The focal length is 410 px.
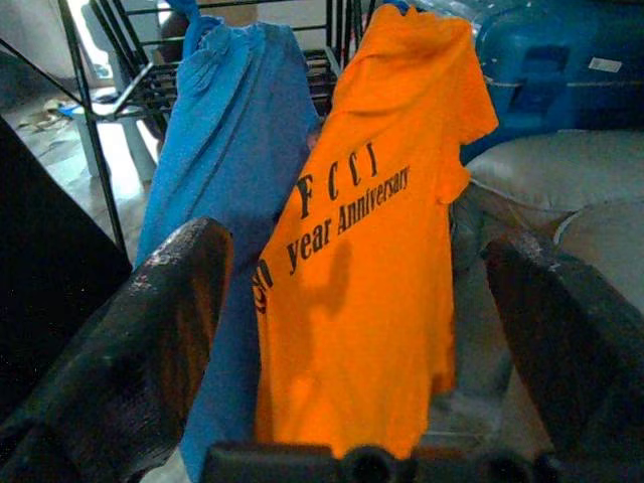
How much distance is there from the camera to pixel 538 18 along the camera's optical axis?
0.579m

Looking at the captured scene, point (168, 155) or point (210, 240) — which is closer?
point (210, 240)

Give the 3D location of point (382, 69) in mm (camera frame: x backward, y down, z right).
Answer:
(-279, -116, 44)

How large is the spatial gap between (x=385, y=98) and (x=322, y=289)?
14.2 centimetres

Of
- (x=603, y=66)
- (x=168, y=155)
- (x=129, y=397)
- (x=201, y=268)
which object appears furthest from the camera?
(x=603, y=66)

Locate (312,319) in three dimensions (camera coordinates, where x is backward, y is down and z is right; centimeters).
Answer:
(-28.4, 5.6, -0.5)

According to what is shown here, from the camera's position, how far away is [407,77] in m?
0.306

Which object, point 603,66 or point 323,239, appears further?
point 603,66

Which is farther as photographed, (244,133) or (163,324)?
(244,133)

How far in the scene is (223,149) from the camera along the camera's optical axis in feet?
0.895

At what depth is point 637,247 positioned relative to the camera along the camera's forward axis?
1.199 ft

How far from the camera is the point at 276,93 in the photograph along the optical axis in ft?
1.014

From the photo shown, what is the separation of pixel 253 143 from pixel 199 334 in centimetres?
23.2

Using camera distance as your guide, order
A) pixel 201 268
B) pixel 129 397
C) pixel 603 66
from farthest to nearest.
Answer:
1. pixel 603 66
2. pixel 201 268
3. pixel 129 397

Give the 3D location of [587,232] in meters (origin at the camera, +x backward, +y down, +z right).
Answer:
(-0.408, -0.006, 0.269)

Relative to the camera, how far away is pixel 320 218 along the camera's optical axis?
265mm

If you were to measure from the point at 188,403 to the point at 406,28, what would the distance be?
28.6 centimetres

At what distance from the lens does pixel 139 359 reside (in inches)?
2.38

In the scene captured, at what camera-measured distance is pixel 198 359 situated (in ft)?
0.266

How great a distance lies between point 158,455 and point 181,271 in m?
0.032

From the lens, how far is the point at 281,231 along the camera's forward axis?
23.9 centimetres

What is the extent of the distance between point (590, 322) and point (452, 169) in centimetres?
41.4

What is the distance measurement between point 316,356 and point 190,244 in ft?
0.751
